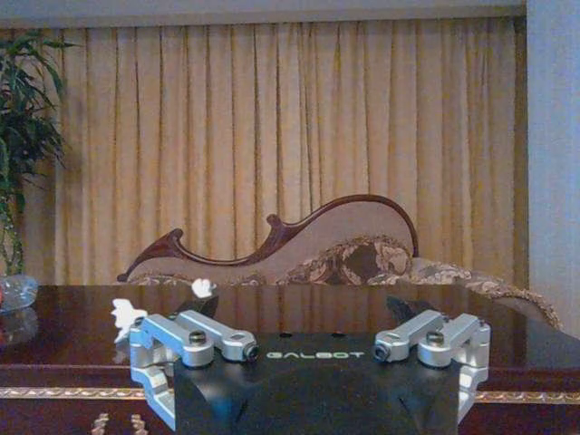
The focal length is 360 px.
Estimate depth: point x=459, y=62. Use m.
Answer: 2.53
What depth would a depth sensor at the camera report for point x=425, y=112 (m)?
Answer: 2.54
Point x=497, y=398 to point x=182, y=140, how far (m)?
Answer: 2.50
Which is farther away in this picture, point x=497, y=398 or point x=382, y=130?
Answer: point x=382, y=130
